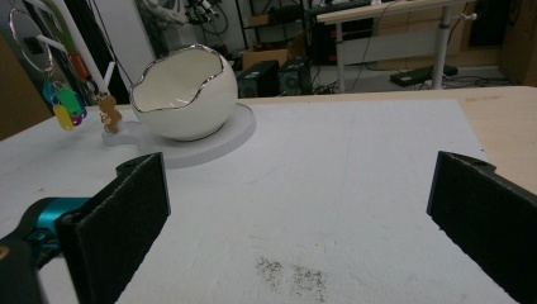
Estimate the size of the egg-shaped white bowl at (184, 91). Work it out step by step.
Actual size ~ 12.5 cm
Edges: (139, 118), (234, 73)
Size in the image = sqrt((234 - 139)**2 + (118 - 73)**2) = 105 px
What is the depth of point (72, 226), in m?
0.05
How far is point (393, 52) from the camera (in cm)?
167.8
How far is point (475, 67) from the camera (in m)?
2.04
